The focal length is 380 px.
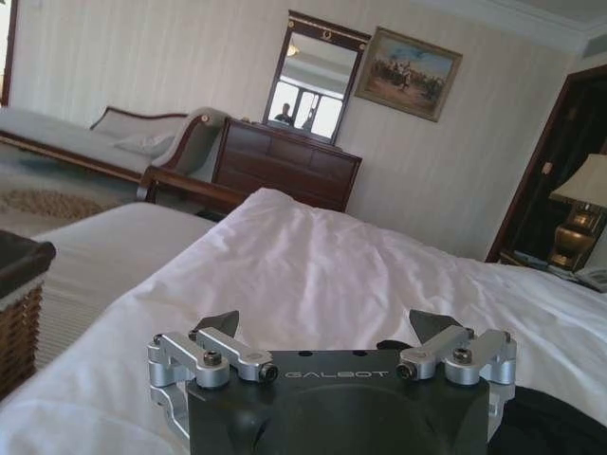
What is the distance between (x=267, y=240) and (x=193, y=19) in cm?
310.6

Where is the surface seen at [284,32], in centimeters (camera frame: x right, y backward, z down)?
(-18.8, -326.6, -175.2)

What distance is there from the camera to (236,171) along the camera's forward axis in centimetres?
309.2

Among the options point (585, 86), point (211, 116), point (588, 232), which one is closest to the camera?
point (588, 232)

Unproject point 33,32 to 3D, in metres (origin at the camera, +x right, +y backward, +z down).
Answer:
(-2.419, -3.305, -1.777)

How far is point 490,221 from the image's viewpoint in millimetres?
3622

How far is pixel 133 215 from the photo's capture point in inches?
53.73

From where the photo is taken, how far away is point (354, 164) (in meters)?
3.062

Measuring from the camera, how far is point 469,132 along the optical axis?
11.275ft

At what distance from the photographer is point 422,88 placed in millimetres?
3351

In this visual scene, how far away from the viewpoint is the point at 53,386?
310mm

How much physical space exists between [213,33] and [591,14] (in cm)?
313.1

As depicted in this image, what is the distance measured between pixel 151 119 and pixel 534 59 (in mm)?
3448

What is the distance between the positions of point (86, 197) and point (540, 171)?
12.360 ft

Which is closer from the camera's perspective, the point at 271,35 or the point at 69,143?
the point at 69,143

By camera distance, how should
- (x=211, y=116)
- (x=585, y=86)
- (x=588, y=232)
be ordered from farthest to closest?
(x=585, y=86) → (x=211, y=116) → (x=588, y=232)

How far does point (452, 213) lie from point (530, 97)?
1235mm

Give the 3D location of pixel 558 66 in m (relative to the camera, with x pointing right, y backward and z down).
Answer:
(2.240, -3.293, -1.469)

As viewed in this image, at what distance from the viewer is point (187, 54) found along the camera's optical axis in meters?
3.325

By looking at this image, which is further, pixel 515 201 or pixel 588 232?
pixel 515 201

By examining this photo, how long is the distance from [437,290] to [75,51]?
3810 mm

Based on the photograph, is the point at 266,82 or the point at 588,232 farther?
the point at 266,82

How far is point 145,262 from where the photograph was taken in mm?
1032
